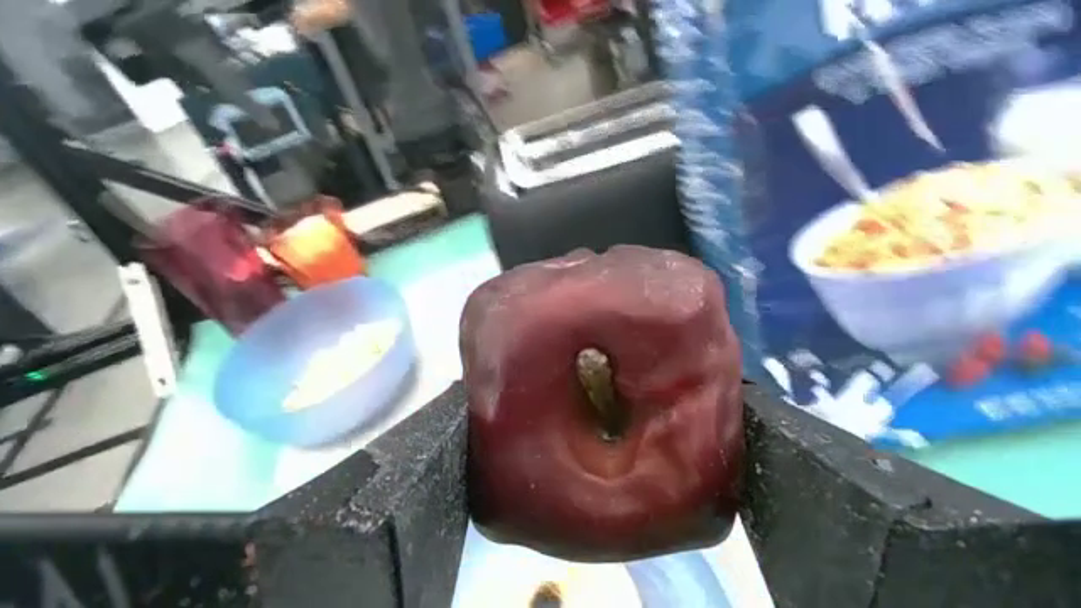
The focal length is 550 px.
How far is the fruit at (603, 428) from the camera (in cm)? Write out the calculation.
True size ≈ 5.0 cm
Endpoints: (593, 253), (612, 559)
Apparent size = √((612 - 593)² + (559 - 253)²) = 307 px
Distance = focal length × true size / apparent size = 550 × 5.0 / 307 = 9.0 cm
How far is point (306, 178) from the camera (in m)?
2.62
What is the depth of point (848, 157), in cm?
24.0
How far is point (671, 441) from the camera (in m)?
0.09
